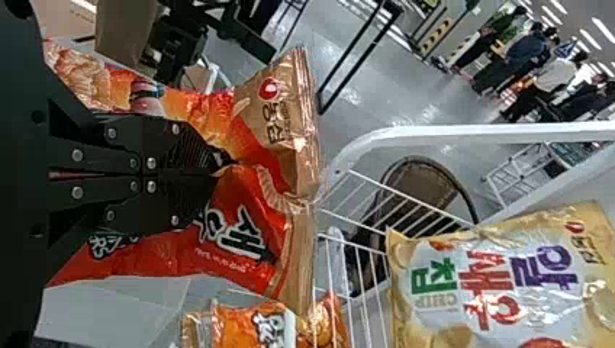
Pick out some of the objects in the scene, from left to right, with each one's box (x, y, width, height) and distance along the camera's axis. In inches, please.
1. orange snack bag: [181, 293, 169, 55], 18.4 in
2. yellow chip bag: [386, 203, 229, 145], 11.9 in

